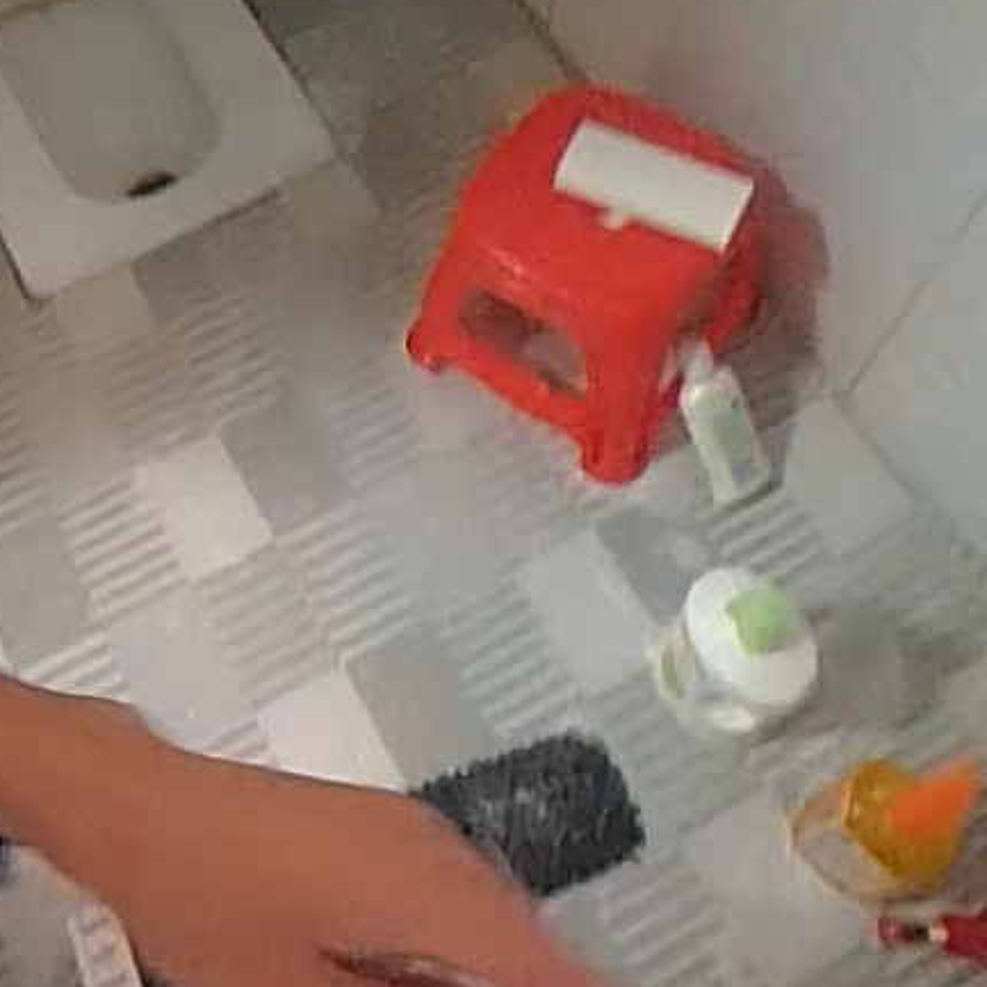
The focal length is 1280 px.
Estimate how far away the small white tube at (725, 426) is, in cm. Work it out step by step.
Edge pixels: (691, 347), (749, 501)
Real span ≈ 16.6 cm
Span in the image = √((749 − 691)² + (501 − 347)²) = 165 px
Distance = focal length × real span / span in the image = 1280 × 16.6 / 165 = 128.8 cm
